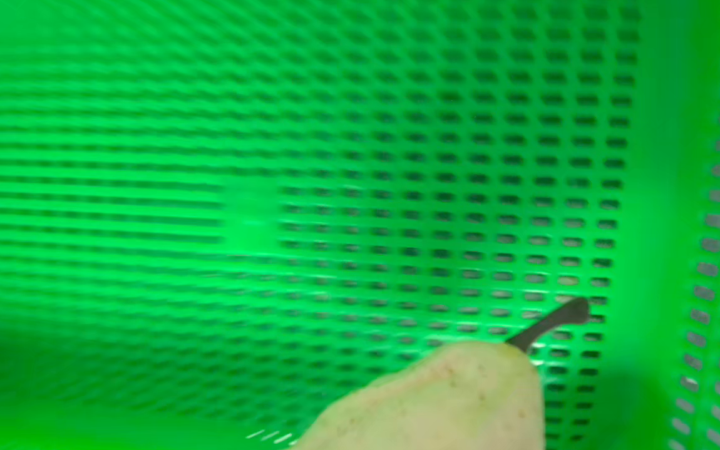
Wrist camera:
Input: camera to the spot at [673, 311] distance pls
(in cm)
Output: About 14.7 centimetres
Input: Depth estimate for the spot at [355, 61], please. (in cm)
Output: About 16.4 centimetres
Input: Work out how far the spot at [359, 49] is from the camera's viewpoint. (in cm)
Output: About 16.2 centimetres
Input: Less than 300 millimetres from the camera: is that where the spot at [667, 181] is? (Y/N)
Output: Y
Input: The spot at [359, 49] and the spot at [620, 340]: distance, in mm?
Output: About 142 millimetres
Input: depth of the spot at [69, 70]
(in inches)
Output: About 7.3 inches
